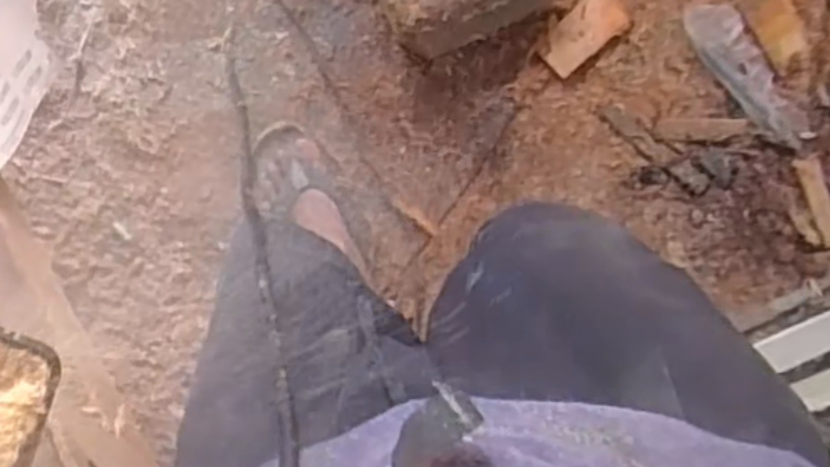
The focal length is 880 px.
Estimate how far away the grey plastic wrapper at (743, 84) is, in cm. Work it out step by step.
Endpoints: (698, 4), (793, 151)
True size ≈ 23.8 cm
Apparent size = √((793 − 698)² + (151 − 4)²) = 175 px
Depth = focal length × true size / apparent size = 880 × 23.8 / 175 = 119.7 cm
